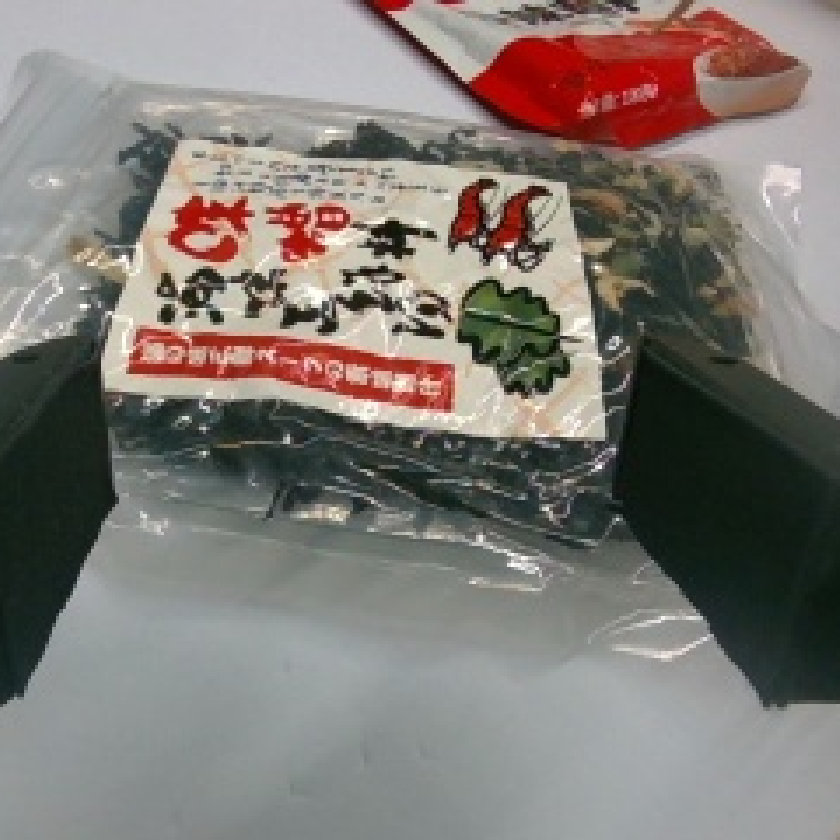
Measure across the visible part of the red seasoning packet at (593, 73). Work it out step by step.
Actual span ≈ 15.0 cm
Endpoints: (453, 73), (806, 73)
Apparent span = 806 − 453 = 353 px
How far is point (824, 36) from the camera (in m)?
0.36
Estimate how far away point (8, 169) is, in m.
0.24
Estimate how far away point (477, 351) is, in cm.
18.6
